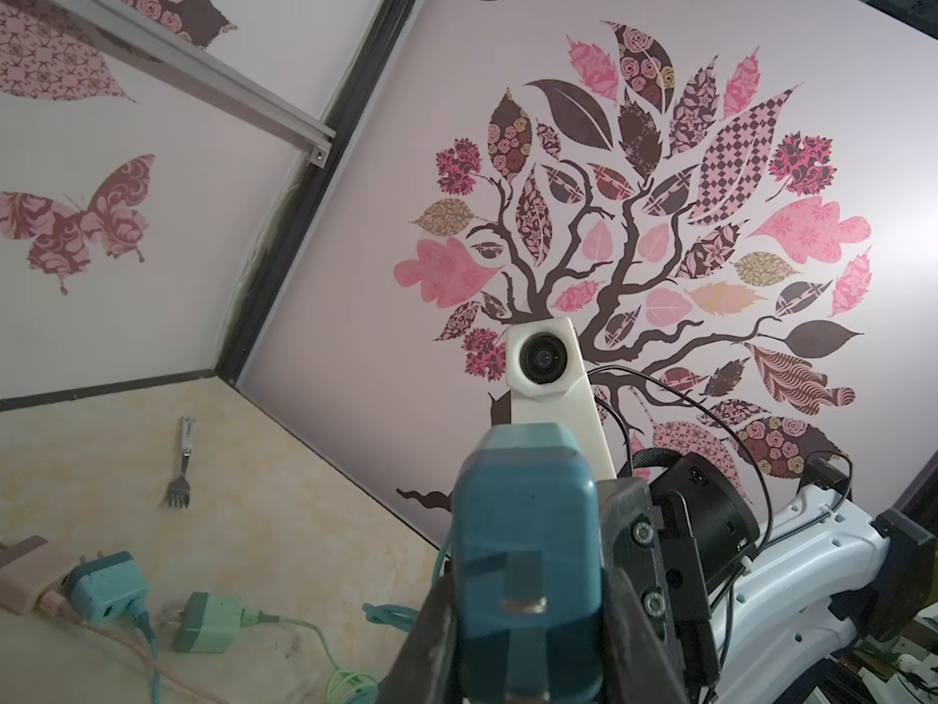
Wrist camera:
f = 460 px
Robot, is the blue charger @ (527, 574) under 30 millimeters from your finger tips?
Yes.
